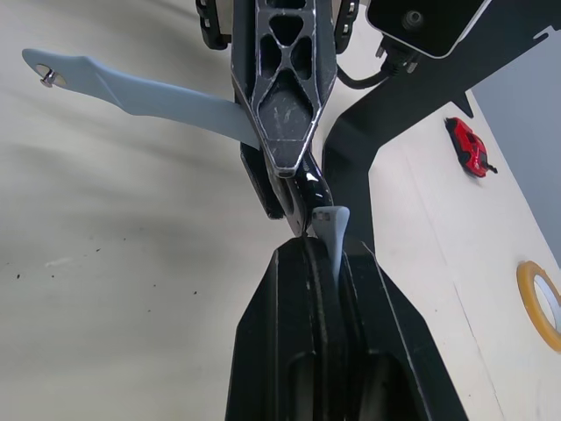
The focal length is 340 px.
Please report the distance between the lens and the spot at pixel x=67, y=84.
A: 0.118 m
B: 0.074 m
A: 0.118 m
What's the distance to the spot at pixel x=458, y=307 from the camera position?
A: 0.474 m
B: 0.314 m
B: 0.314 m
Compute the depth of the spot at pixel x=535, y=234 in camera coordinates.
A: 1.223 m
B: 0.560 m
B: 0.560 m
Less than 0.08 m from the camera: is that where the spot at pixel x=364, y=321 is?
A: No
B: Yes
B: Yes
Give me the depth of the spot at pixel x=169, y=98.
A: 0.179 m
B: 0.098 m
B: 0.098 m
